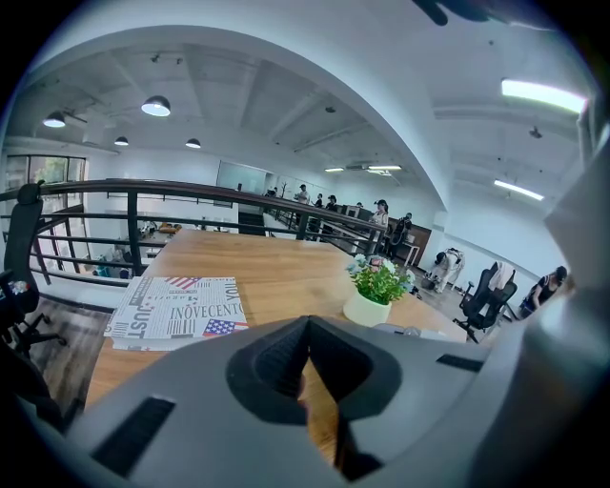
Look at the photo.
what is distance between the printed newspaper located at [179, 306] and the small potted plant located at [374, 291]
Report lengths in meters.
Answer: 0.42
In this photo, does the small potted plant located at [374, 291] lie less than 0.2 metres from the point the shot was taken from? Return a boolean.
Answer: False
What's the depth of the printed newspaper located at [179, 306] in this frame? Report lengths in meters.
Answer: 0.20
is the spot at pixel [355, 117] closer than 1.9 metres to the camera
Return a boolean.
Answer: False
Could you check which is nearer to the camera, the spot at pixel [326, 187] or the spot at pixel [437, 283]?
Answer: spot at pixel [437, 283]
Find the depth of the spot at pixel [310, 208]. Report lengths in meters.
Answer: 1.18
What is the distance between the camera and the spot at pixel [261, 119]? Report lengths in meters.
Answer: 3.60
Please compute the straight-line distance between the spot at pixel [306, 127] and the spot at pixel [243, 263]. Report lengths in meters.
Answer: 4.76
